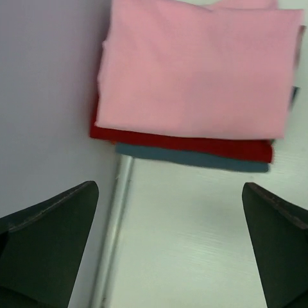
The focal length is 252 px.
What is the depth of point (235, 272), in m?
0.394
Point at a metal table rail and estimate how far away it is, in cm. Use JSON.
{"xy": [114, 219], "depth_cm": 45.6}
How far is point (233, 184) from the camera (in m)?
0.405
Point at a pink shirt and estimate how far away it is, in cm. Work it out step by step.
Position in the image: (194, 71)
Endpoints: (102, 61), (294, 72)
Size in the image = √((294 - 102)² + (72 - 61)²) = 192 px
True size ≈ 24.5 cm
Distance from the camera = focal length × true size / size in the image = 252 × 24.5 / 192 = 32.2 cm
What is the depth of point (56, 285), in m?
0.101
